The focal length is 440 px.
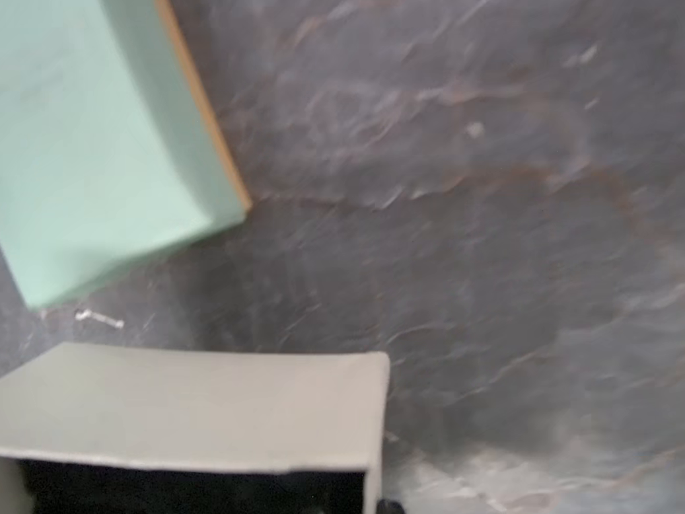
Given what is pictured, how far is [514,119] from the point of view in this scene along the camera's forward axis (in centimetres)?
10.3

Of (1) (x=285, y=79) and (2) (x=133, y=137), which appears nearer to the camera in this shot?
(2) (x=133, y=137)

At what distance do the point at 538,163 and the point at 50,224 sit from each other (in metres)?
0.110

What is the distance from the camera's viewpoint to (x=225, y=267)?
123mm

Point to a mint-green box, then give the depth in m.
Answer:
(48, 85), 0.094 m

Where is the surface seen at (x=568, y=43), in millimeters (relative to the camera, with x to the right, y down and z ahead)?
(51, -45, 99)

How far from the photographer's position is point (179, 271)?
4.98 inches

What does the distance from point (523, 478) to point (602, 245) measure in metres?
0.060

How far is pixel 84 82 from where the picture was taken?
92mm

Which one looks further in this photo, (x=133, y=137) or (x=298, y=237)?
(x=298, y=237)

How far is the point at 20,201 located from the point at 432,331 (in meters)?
0.098

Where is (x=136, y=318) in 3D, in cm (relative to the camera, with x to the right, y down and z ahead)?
(-5.9, 1.7, 13.2)

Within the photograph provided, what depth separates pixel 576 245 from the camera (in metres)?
0.103

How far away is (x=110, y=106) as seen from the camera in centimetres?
9.2

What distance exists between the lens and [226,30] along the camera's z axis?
11.5 centimetres

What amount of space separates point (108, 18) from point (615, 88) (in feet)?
0.350

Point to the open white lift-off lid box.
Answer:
[157,405]

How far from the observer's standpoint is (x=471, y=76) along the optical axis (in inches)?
4.09
